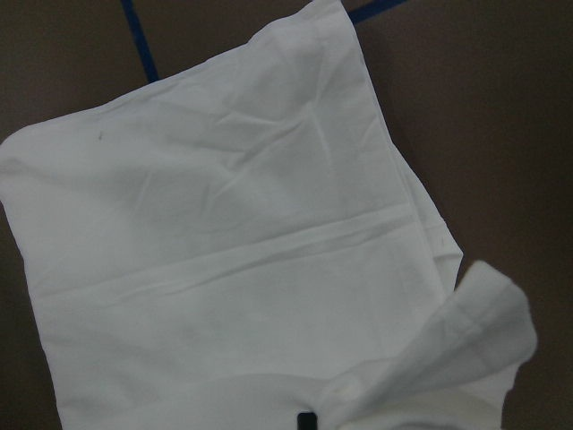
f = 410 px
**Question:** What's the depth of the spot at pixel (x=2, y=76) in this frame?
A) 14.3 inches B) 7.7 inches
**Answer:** A

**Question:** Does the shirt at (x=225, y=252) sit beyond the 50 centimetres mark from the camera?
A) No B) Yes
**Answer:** A

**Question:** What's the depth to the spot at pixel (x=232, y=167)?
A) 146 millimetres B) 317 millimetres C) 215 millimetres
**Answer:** B

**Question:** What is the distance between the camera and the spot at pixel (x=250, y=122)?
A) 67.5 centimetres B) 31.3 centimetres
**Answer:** B

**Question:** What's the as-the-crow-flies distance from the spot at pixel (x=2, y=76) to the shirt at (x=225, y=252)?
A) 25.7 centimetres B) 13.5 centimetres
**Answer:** A

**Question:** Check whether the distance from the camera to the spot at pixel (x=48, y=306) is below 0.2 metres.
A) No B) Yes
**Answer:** A

